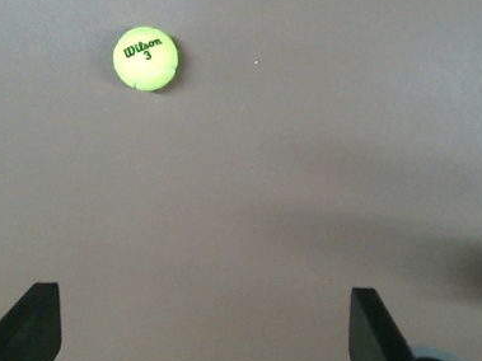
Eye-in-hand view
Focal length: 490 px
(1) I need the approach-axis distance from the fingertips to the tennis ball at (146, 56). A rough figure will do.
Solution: ~357 mm
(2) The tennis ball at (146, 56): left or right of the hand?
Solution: Left
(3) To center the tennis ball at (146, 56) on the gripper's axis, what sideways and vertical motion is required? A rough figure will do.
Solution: Left 83 mm, then up 106 mm
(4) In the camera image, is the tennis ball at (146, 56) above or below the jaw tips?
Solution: Above
